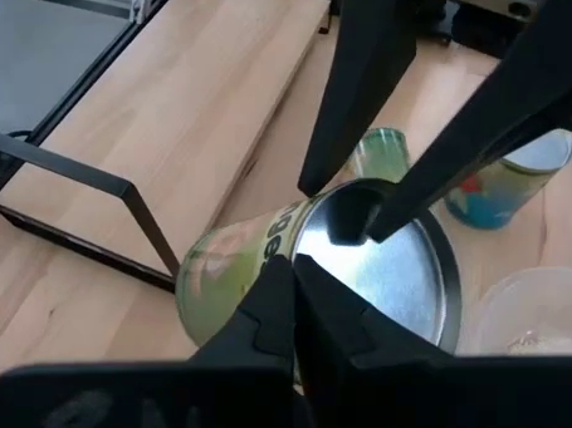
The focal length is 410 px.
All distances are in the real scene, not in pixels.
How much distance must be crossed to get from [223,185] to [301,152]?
115 millimetres

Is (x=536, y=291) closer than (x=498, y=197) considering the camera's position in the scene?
Yes

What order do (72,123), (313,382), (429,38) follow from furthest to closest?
(429,38) → (72,123) → (313,382)

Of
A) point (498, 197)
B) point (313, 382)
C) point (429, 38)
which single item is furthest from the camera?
point (429, 38)

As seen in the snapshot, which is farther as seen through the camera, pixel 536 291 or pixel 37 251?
pixel 37 251

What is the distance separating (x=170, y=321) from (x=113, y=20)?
1911 mm

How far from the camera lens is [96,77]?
49.5 cm

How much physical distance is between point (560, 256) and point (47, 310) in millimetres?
467

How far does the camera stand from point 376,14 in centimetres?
11.7

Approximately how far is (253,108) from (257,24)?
0.141 metres

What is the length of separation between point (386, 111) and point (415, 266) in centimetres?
37.0

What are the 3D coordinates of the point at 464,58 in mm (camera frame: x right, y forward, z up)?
(224, 529, 197)

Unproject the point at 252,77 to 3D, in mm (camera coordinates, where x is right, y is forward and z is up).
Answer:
(-38, 439, 149)

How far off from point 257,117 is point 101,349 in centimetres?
25.8

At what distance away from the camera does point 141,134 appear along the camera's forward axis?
39.2 cm

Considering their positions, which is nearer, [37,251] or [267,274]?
[267,274]

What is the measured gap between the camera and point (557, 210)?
41.8 cm

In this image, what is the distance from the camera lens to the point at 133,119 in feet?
1.318

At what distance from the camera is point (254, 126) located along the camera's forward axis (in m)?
0.403

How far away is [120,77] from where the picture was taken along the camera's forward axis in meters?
0.435

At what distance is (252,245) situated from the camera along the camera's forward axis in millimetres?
136

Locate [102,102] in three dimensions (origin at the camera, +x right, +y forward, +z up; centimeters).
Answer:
(-19.5, 41.5, 11.9)

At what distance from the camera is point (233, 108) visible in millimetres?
414
